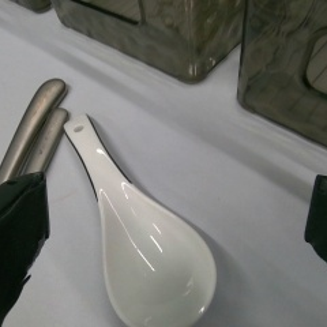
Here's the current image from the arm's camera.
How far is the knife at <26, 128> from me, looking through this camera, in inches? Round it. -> The depth is 7 in.
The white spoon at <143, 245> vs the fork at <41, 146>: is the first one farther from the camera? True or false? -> False.
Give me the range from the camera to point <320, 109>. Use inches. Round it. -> Roughly 5 in.
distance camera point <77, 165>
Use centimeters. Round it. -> Roughly 17 cm.
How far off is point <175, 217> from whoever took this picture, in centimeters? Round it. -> That's 13 cm.
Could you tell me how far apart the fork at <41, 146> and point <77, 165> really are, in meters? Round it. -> I'd say 0.03 m.
